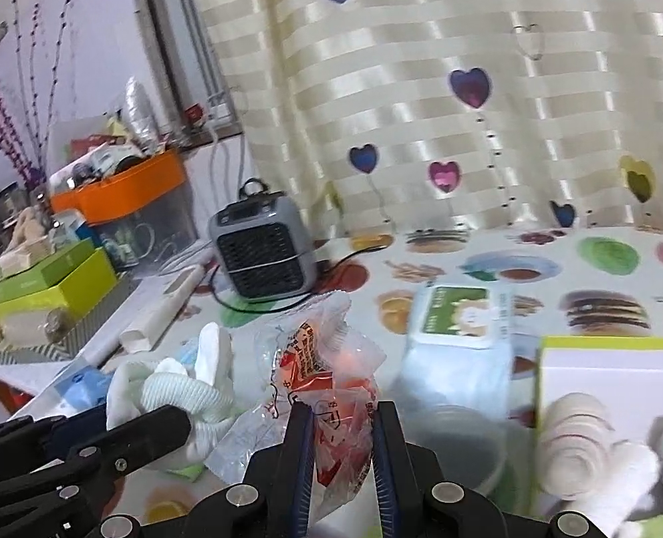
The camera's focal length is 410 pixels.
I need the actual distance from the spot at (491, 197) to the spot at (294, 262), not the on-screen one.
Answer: 0.329 metres.
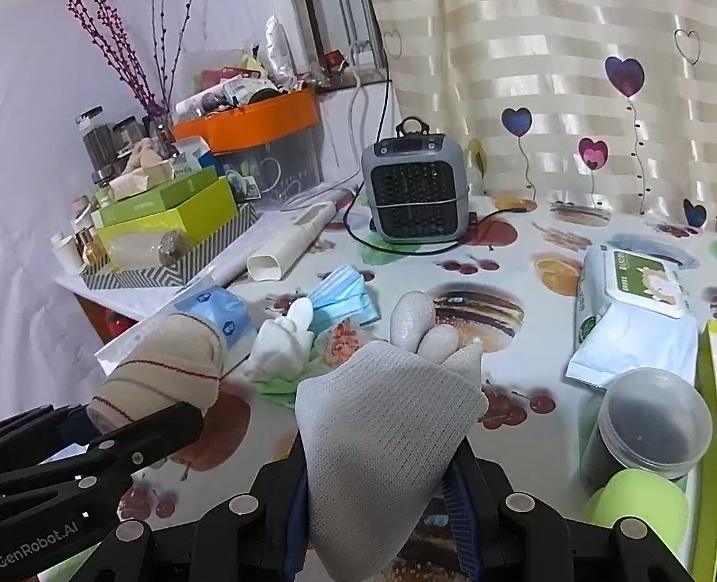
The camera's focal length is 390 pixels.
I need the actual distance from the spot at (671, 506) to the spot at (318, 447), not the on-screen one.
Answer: 0.156 metres.
